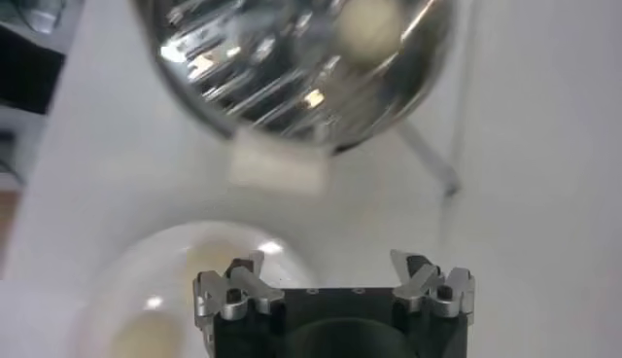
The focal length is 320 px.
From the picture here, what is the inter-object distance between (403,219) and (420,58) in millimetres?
269

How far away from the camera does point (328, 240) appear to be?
0.481 m

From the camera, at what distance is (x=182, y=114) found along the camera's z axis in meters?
0.445

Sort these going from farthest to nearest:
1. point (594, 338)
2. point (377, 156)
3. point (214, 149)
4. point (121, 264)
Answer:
point (594, 338) → point (377, 156) → point (214, 149) → point (121, 264)

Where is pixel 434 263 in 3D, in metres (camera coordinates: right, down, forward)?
(0.199, 0.127, 0.522)

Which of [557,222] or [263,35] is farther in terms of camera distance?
[557,222]

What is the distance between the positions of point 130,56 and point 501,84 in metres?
0.613

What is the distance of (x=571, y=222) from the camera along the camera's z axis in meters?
0.596

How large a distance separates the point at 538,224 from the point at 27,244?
783 mm

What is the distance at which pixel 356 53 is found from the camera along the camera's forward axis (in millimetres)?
348

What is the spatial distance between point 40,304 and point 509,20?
86.0cm

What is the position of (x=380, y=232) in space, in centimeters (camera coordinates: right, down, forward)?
(10.5, 7.5, 50.3)

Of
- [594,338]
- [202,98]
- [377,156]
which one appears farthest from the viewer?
[594,338]

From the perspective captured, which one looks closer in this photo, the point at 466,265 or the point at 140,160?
the point at 140,160

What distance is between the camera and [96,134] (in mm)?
416

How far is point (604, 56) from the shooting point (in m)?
0.652

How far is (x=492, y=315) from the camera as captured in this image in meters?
0.540

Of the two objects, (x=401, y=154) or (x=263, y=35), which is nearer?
(x=263, y=35)

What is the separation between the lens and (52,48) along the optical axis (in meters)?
0.869

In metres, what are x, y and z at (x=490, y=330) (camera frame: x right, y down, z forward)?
(0.299, 0.245, 0.536)

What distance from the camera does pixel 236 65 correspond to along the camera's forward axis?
12.67 inches

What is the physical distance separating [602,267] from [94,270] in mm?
851

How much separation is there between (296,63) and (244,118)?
0.082m
